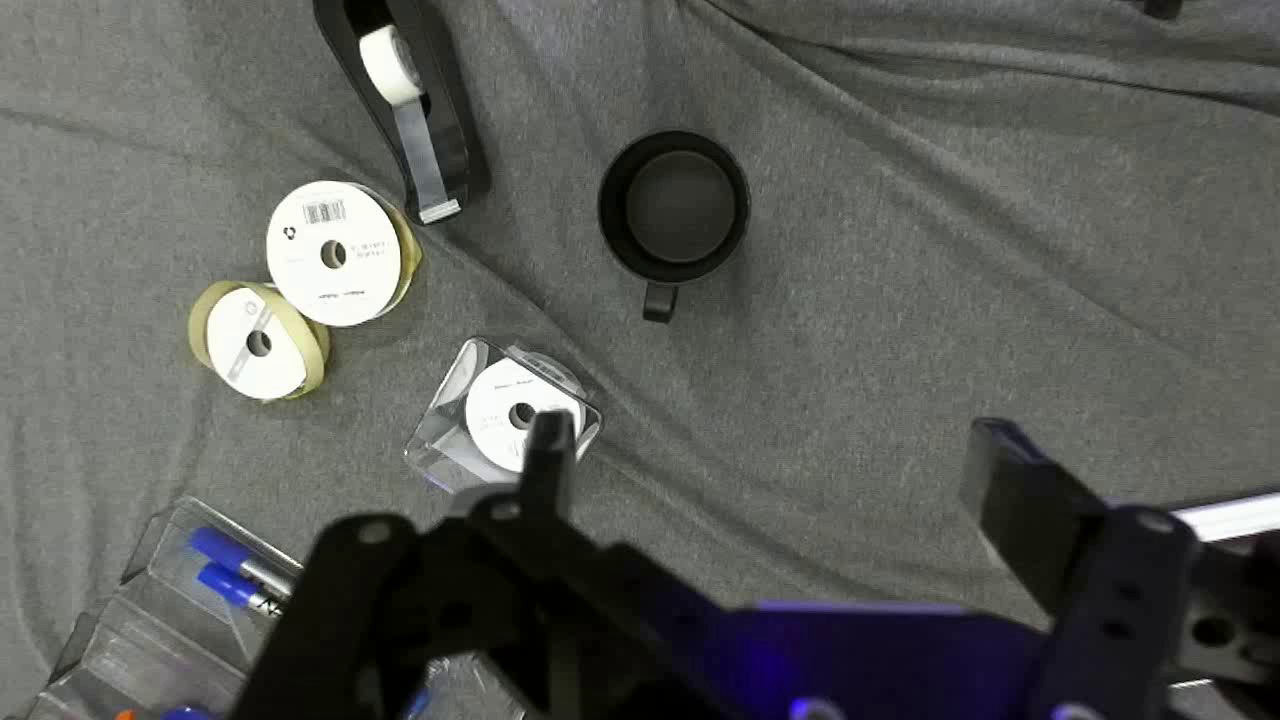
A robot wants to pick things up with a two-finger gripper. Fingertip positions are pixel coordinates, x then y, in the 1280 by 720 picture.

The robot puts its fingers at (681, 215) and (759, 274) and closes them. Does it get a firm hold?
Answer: Yes

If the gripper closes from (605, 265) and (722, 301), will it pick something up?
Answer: No

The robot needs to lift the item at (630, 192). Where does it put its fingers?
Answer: [[588, 211], [685, 311]]

